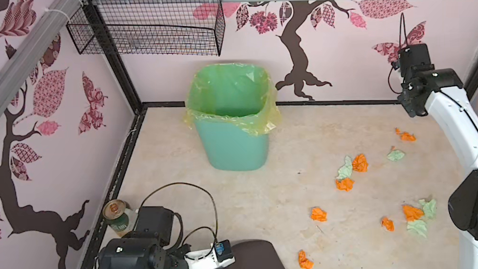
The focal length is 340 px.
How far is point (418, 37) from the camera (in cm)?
110.0
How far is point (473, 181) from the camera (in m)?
0.541
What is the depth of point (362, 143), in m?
1.126
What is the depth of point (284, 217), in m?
0.957
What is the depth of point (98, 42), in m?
1.036
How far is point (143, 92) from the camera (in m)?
1.275
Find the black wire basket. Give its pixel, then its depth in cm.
(194, 26), 81.9 cm
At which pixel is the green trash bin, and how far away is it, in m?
(232, 106), 1.029 m
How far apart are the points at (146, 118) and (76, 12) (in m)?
0.426
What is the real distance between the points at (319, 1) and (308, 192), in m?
0.555
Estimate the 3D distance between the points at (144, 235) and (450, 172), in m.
0.870
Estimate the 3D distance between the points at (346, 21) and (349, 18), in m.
0.012
